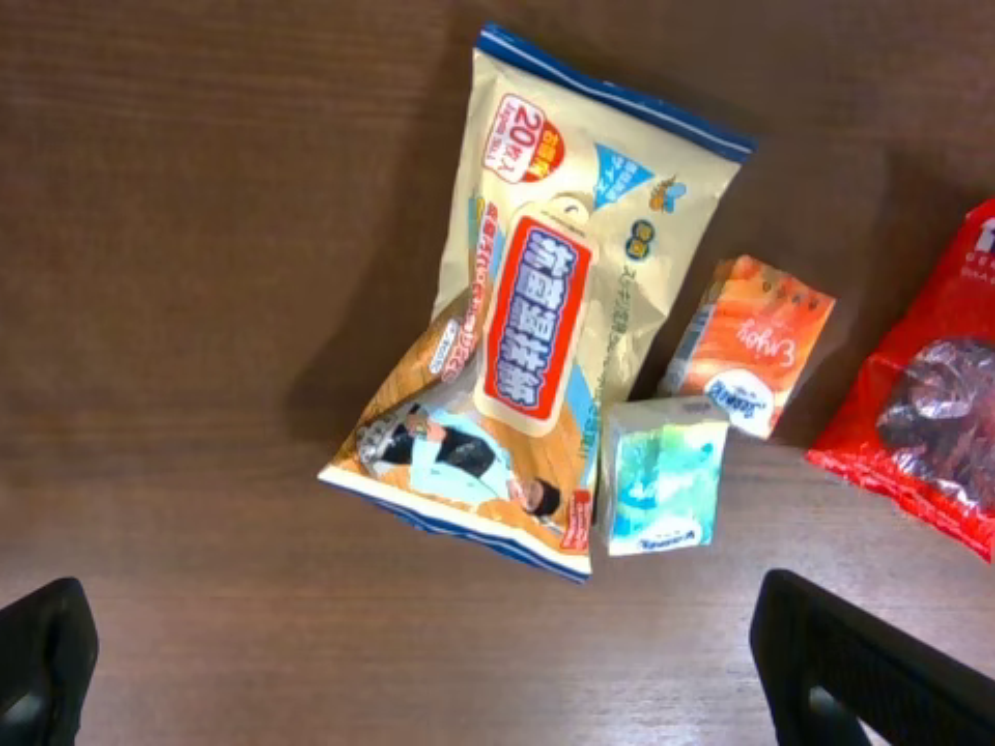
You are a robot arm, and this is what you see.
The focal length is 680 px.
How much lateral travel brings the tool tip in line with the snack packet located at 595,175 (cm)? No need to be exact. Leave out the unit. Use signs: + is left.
-8
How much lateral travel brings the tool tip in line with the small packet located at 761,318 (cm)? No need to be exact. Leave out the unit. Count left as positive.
-16
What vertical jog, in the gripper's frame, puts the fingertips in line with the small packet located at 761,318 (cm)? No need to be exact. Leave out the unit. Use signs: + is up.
-4
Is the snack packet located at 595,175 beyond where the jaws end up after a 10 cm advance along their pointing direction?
Yes.
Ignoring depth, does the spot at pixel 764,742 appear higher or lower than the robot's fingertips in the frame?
Lower.
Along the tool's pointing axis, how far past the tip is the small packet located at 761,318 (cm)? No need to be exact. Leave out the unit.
23
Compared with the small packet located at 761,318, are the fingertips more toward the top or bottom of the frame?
Bottom.
